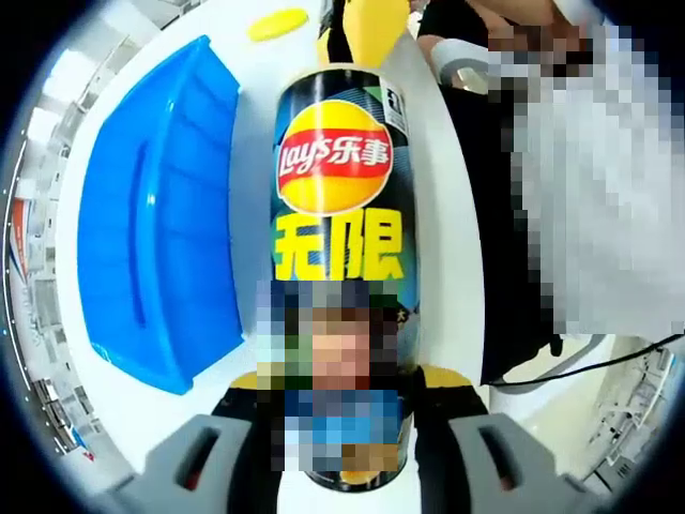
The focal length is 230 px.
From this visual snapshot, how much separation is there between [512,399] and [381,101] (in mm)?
360

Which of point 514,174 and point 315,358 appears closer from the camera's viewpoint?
point 315,358

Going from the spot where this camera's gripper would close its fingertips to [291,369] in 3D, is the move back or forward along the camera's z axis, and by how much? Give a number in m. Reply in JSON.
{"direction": "back", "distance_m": 0.060}

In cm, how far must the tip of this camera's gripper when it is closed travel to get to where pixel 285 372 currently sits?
6.4

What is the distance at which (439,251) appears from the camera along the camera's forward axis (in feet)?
0.43

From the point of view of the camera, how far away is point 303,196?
0.07 metres

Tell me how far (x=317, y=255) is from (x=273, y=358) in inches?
1.47

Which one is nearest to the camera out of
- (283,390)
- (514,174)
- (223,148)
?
(283,390)

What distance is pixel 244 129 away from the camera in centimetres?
14.1

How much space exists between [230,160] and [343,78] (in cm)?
11.5

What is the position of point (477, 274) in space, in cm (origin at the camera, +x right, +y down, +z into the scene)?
(8.2, 0.9, 12.9)

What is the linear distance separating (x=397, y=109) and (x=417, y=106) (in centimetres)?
7.6

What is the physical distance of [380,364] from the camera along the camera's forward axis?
0.217 feet

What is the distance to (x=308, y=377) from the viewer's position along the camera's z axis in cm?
6.3

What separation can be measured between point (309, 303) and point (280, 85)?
0.18 metres

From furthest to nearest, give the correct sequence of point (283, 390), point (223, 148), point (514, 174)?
point (514, 174) → point (223, 148) → point (283, 390)

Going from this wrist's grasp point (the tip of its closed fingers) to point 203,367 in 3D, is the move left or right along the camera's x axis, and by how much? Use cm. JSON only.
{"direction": "left", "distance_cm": 7.1}

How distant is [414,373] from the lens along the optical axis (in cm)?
8.2

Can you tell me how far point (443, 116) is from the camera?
0.13m

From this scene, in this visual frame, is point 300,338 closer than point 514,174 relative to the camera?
Yes

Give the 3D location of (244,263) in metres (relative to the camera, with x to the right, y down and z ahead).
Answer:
(-0.072, 0.002, 0.143)

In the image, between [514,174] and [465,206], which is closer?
[465,206]

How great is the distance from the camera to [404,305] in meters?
0.07

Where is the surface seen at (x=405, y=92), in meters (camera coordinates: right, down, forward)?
(0.041, -0.125, 0.130)

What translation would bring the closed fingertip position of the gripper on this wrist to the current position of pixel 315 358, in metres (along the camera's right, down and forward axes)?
(-0.008, -0.021, -0.060)

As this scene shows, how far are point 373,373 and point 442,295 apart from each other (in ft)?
0.28

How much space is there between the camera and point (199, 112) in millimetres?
90
